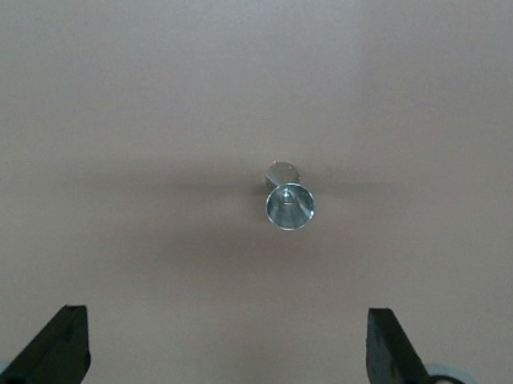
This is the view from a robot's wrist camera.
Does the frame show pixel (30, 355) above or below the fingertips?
Below.
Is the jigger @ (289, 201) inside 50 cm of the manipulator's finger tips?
Yes.
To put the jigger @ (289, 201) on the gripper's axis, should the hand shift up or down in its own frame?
Down.
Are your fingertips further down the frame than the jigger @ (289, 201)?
Yes.
